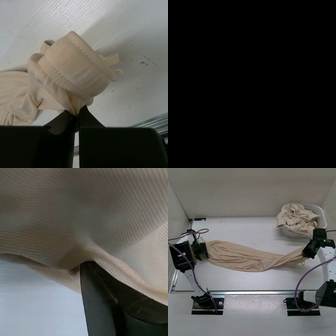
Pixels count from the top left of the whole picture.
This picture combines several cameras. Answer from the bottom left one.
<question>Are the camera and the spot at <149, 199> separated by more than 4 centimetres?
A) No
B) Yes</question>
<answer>B</answer>
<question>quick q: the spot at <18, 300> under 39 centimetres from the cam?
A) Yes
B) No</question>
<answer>A</answer>
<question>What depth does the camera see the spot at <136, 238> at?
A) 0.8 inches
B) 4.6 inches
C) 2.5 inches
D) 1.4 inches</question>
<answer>B</answer>
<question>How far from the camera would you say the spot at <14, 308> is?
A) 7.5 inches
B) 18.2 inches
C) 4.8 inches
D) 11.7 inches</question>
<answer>A</answer>
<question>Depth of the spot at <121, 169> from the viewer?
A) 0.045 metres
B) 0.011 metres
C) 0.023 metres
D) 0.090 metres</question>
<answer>D</answer>
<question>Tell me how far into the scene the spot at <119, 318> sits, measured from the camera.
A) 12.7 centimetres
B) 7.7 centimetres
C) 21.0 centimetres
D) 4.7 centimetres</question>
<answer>B</answer>
